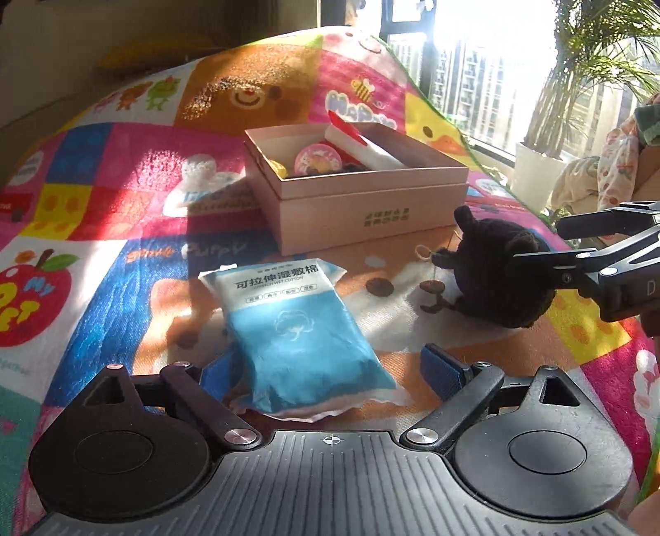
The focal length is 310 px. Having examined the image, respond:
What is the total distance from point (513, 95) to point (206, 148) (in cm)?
228.8

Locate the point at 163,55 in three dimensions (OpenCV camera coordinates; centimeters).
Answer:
(-51.3, -66.5, 66.3)

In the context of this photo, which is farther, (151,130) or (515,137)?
(515,137)

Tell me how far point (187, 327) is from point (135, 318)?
0.047 meters

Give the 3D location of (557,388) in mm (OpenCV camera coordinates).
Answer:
(73, 38, 75)

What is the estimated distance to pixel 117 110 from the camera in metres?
0.324

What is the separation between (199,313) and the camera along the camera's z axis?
20.6cm

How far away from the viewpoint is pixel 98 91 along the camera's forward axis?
2.119 ft

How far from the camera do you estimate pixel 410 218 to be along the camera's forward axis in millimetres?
286

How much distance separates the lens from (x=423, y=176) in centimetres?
26.6

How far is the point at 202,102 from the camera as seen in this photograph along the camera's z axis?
36.2 centimetres

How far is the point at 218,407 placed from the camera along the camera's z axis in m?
0.073

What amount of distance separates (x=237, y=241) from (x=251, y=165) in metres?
0.101

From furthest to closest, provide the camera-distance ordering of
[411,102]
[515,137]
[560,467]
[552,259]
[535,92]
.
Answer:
[515,137]
[535,92]
[411,102]
[552,259]
[560,467]

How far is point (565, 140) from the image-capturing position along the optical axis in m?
1.184

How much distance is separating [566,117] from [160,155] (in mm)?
1753

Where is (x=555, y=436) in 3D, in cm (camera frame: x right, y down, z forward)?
(5.2, 3.8, 5.0)

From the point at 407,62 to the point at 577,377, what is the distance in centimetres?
301.5

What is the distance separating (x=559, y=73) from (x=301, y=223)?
1768 millimetres

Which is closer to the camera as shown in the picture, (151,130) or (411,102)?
(151,130)

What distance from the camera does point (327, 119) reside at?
1.452ft

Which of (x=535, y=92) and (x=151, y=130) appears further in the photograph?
(x=535, y=92)

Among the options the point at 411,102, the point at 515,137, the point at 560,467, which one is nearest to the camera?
the point at 560,467
